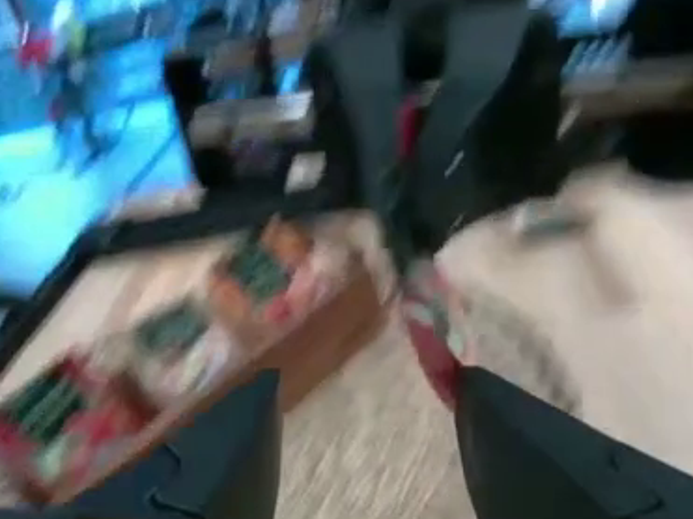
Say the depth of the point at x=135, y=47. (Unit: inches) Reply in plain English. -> The point at x=135, y=47 appears at a camera distance of 162.8 in.
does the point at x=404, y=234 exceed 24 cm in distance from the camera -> no
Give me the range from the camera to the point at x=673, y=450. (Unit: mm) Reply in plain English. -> Seen from the camera, the point at x=673, y=450 lies at a depth of 287 mm.
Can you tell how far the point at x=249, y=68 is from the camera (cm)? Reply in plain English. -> From where the picture was taken, the point at x=249, y=68 is about 20.4 cm away.
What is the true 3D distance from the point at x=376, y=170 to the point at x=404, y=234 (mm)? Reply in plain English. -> The point at x=404, y=234 lies at a distance from the point at x=376, y=170 of about 21 mm.
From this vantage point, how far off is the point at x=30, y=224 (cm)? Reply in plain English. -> The distance between the lens and the point at x=30, y=224 is 340.0 cm.
